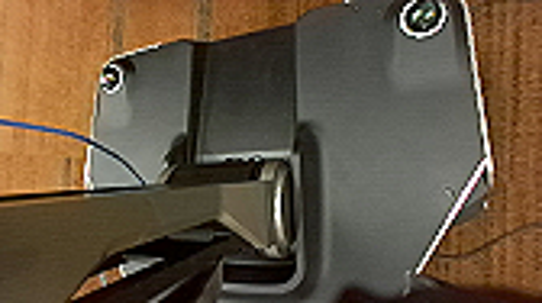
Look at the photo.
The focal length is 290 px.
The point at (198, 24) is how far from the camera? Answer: about 82.1 cm
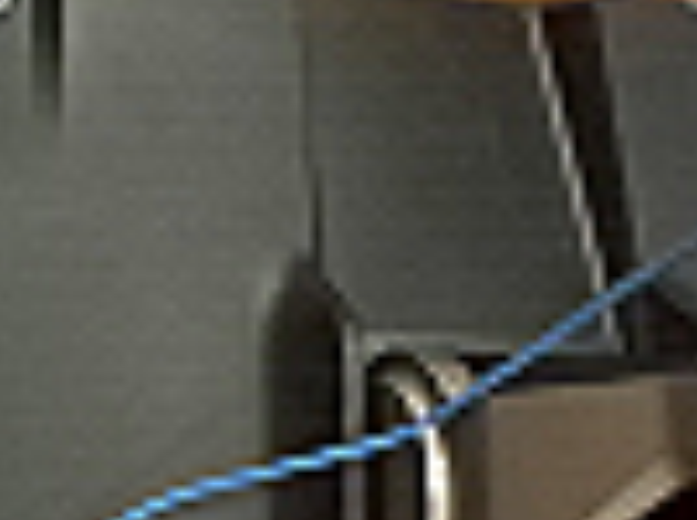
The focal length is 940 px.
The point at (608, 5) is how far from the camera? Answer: about 60.9 cm
